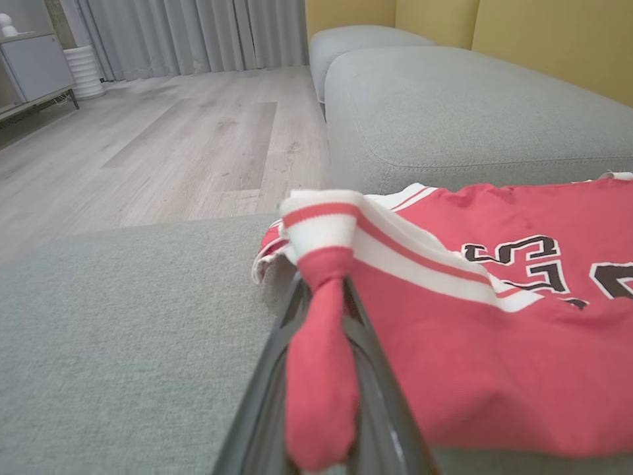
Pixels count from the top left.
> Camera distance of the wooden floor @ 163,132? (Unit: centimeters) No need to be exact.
173 cm
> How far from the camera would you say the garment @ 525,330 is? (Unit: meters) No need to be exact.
0.14 m
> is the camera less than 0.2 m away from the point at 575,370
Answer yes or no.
Yes
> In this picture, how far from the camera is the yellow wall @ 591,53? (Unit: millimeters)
744 mm
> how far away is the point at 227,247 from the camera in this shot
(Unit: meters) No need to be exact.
0.26 m
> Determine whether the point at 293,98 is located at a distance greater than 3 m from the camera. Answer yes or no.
No
